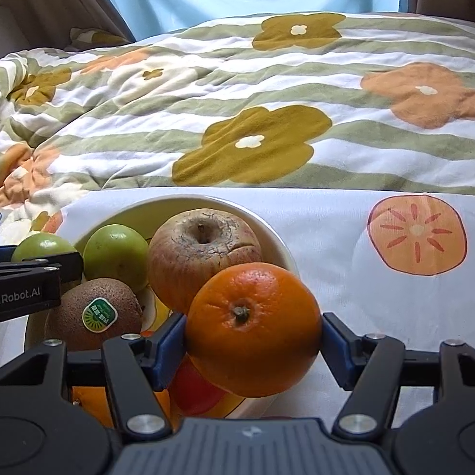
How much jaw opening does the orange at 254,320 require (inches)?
around 1.9 inches
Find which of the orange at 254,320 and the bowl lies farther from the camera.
the bowl
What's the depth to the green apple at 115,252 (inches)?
around 9.2 inches
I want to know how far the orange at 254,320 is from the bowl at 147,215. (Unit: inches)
around 7.4 inches
